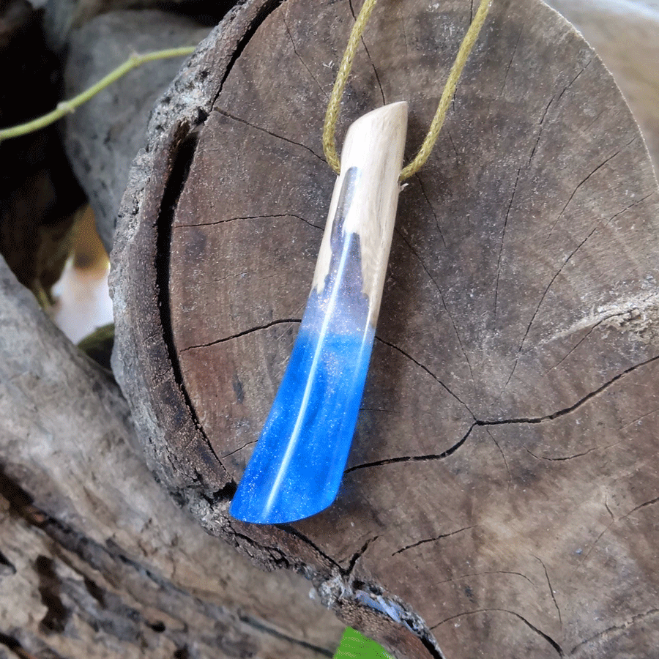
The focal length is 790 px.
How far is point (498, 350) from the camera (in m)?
0.111
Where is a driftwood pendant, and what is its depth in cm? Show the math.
Location: (332, 334)
Edges: (280, 521), (397, 102)
Size in the image = sqrt((397 - 280)**2 + (521 - 102)**2) = 435 px
Physical size ~ 6.0 cm
Depth = focal length * physical size / size in the image = 790 * 6.0 / 435 = 10.9 cm
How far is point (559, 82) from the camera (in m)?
0.109
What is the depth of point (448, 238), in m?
0.112
